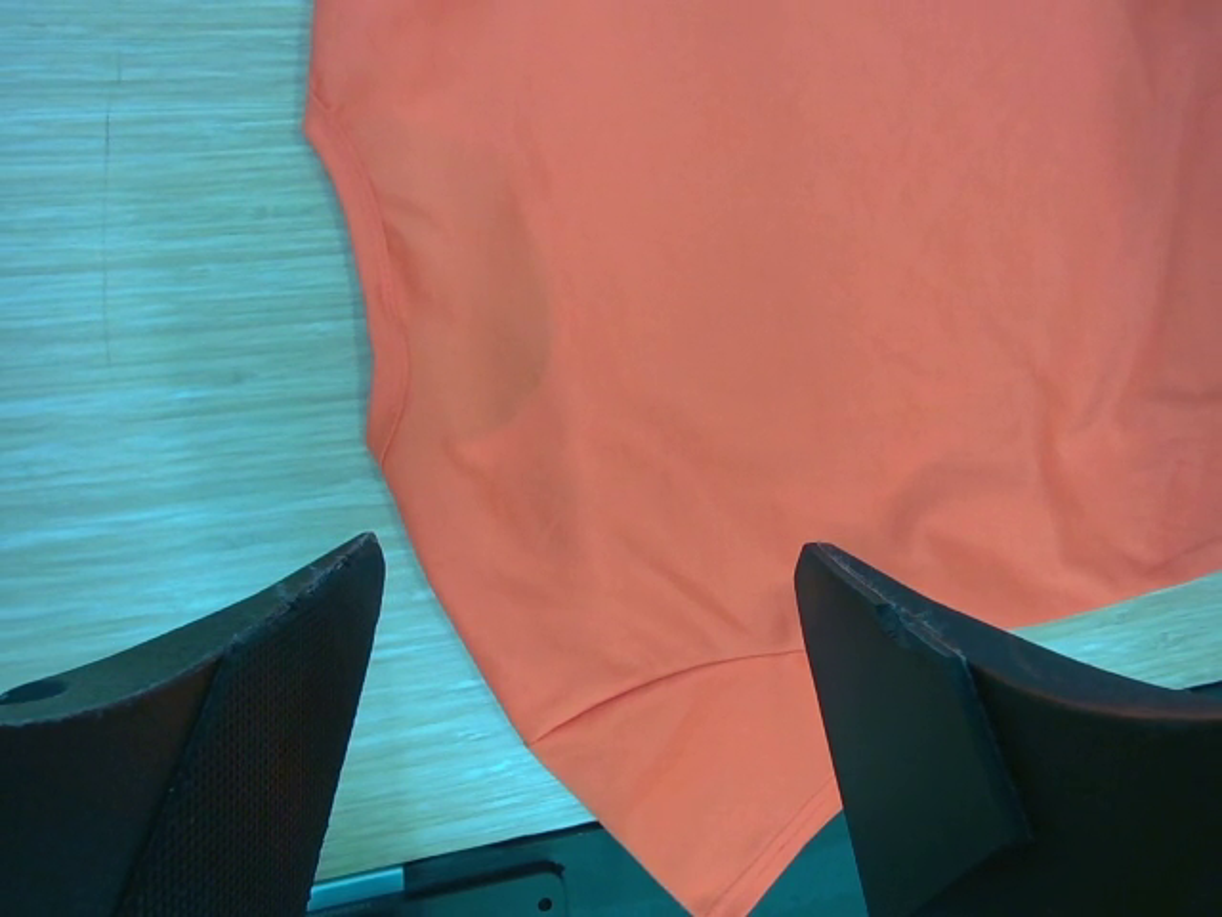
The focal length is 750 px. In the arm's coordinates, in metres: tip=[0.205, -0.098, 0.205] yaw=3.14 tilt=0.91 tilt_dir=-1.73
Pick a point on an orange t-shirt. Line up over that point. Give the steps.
Orange t-shirt: pixel (736, 281)
Spot straight below the gripper: (517, 512)
Offset right in the image: about 0.103 m
Offset up in the image: about 0.108 m
Image right, in the arm's axes = (cos(yaw), sin(yaw)) = (cos(3.14), sin(3.14)) = (-1.000, 0.002)
Image up, in the arm's axes = (-sin(yaw), cos(yaw)) = (-0.002, -1.000)
Move = offset right * image right + offset up * image up = 0.103 * (-1.000, 0.002) + 0.108 * (-0.002, -1.000) = (-0.103, -0.108) m
Target = tip + move = (0.205, -0.098) + (-0.103, -0.108) = (0.102, -0.206) m
Length of the move = sqrt((-0.103)^2 + (-0.108)^2) = 0.149 m
Lined up before the move (within 0.02 m)? 0.149 >= 0.02, so no
